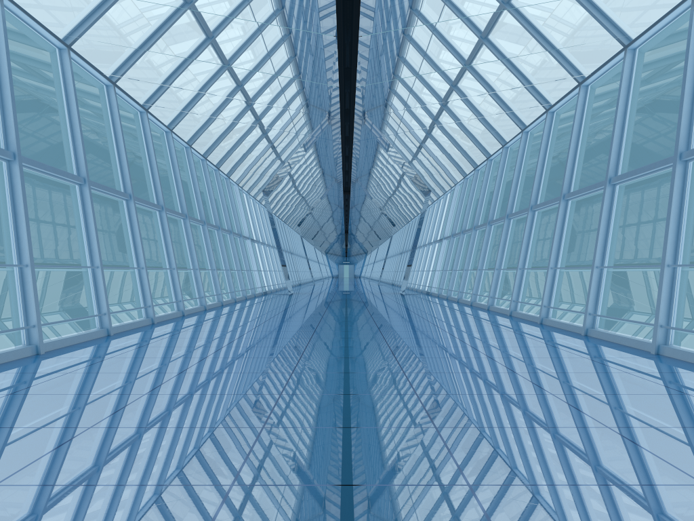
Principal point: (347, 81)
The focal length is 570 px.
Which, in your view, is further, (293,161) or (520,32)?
(293,161)

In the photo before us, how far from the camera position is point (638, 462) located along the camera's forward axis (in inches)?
108

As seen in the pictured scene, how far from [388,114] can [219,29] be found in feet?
14.4

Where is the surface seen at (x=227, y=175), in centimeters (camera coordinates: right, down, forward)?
(-465, 365, 2232)

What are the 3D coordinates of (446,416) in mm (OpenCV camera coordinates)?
(627, 2110, 3621)

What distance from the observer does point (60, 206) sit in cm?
3107

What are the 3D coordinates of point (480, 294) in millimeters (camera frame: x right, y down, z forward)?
(6251, 9968, 26933)

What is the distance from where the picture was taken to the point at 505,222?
1463 cm

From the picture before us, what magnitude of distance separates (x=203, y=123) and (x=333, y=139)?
3.32 m

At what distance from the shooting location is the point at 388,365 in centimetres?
557

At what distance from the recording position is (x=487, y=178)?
19.0m

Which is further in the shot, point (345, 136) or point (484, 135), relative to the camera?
point (484, 135)

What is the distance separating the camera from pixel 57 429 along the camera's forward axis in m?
3.31

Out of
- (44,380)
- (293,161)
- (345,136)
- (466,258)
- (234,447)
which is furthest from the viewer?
(466,258)

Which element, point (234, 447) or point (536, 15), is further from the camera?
point (536, 15)

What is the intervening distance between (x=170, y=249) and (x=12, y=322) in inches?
948

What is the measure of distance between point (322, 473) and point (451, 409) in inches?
59.2

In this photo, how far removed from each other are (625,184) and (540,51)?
26.9 metres

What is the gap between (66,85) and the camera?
31.1ft

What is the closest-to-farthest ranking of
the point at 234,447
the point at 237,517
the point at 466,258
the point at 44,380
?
the point at 237,517 < the point at 234,447 < the point at 44,380 < the point at 466,258

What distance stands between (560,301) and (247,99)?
20.9 metres

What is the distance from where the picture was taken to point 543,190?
1144 inches

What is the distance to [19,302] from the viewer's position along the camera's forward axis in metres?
51.2
